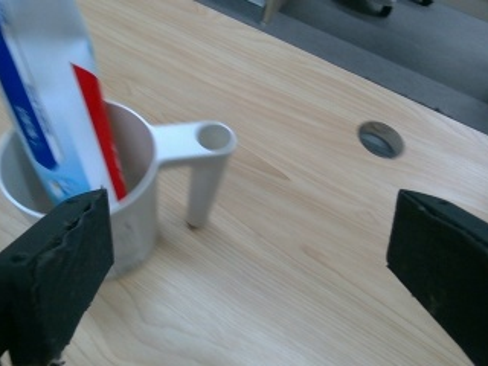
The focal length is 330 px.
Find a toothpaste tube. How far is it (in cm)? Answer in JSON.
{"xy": [31, 31], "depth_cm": 13.3}
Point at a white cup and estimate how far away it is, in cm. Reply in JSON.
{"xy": [194, 144], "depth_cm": 17.1}
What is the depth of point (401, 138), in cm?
34.3
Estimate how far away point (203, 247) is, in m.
0.25
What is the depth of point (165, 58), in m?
0.36
